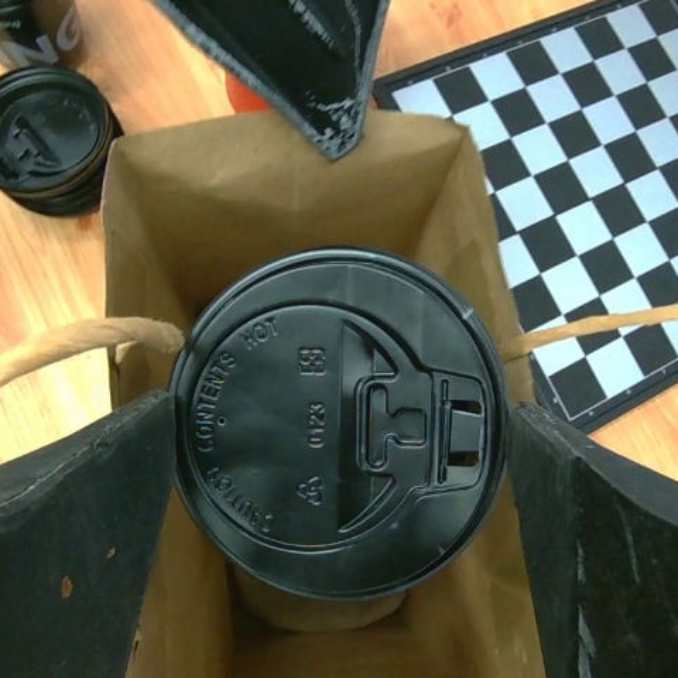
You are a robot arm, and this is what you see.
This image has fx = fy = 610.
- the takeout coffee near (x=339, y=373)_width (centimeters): 8
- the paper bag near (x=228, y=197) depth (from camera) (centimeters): 21
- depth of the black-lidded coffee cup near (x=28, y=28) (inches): 15
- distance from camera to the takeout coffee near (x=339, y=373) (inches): 6
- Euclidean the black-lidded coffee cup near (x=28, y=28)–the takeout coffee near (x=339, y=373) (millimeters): 387
